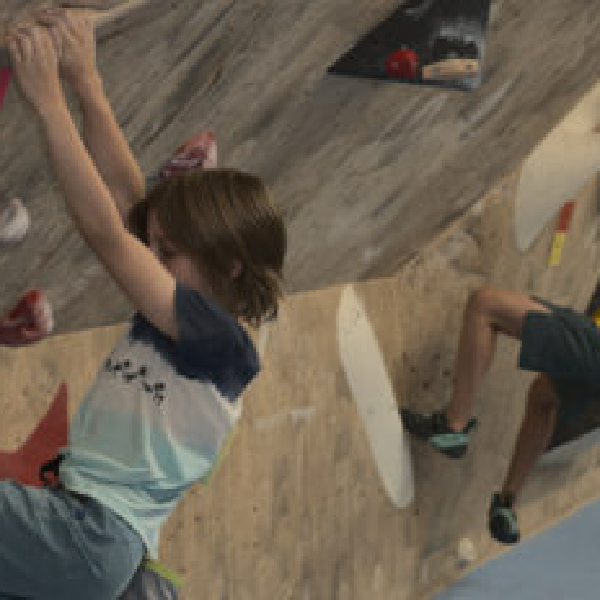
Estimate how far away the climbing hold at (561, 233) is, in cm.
469.1
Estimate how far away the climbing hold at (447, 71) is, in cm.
312.5
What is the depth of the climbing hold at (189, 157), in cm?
268.6
